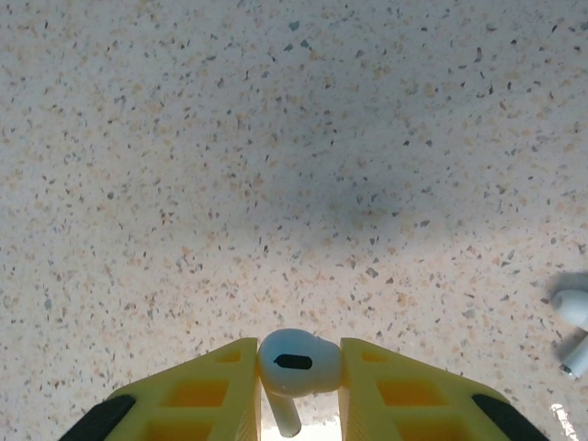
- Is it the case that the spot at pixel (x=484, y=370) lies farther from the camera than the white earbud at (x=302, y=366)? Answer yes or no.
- Yes.
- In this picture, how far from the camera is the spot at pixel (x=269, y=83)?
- Around 15.0 centimeters.
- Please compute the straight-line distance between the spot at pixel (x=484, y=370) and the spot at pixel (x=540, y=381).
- Around 2.0 centimeters.
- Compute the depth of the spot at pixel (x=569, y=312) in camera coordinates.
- Around 12.6 centimeters.
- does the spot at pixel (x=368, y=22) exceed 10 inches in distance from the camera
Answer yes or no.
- No.
